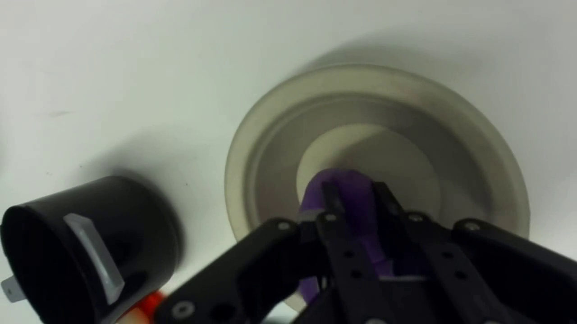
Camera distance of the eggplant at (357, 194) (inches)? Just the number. 6.3
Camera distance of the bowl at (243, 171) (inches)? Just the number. 7.4
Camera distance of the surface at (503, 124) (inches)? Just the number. 6.6
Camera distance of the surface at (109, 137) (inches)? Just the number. 11.4
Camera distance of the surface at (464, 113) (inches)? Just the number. 5.8
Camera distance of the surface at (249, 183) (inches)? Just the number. 7.5
